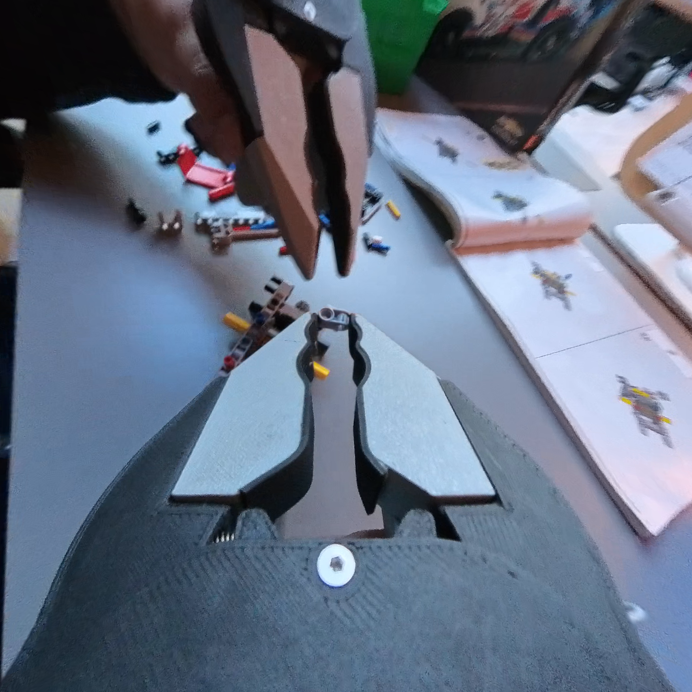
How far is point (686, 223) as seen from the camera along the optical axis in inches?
12.91

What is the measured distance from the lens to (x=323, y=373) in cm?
19.6

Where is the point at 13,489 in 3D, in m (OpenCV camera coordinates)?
(-0.153, 0.066, 0.139)

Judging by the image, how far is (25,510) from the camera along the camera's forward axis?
13.7 cm

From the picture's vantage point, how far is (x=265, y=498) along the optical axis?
0.216ft

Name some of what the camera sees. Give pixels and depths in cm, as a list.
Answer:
- grey connector (331, 320): 14.6 cm
- grey table (120, 337): 18.7 cm

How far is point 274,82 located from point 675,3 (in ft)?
6.478

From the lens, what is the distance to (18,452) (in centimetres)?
14.6

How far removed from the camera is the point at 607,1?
0.355m

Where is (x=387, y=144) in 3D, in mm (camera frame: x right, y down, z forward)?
(49, -243, 387)

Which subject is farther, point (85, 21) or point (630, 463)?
point (630, 463)

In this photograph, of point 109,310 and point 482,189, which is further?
point 482,189

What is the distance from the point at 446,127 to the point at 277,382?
0.513 metres

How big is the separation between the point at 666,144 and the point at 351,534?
1.592 feet

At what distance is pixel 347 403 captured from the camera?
20.8cm

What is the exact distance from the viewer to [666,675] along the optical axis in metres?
0.180

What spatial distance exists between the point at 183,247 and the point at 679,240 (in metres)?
0.481

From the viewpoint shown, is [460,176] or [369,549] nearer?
[369,549]
